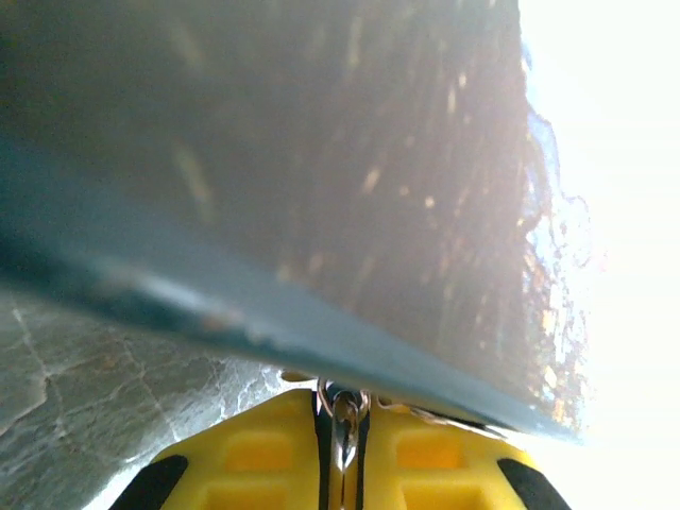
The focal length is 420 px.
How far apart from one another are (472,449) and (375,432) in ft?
0.05

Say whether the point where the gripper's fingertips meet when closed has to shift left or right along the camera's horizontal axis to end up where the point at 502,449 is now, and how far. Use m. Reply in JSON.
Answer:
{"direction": "right", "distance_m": 0.025}

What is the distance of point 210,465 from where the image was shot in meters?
0.06

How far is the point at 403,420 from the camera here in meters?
0.07

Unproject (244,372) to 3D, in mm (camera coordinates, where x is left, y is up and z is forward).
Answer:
(24, -31, 111)

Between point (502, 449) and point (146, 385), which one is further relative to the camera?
point (146, 385)

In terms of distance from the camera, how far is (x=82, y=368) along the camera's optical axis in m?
0.08

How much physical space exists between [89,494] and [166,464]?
0.03 meters

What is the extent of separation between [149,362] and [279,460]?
0.04 m

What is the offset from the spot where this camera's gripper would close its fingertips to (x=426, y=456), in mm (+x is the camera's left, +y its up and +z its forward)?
(-14, 1, -24)

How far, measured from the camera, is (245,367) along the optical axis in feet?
0.37

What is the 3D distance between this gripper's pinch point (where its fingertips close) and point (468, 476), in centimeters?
4.0

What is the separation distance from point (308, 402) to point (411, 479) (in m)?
0.03

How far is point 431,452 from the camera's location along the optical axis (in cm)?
6.9

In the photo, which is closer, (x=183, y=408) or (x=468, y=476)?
(x=468, y=476)

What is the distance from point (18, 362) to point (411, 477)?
2.66 inches

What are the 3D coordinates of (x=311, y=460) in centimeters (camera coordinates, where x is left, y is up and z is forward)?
(0.3, -3.1, 6.2)

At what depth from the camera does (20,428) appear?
72 mm

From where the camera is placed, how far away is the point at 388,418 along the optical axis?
0.07 metres

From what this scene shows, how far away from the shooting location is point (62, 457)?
0.252 ft

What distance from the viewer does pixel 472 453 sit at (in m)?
0.06

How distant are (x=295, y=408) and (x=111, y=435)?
3.8 centimetres

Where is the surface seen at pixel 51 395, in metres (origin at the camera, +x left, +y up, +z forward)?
(0.051, -0.025, 0.075)
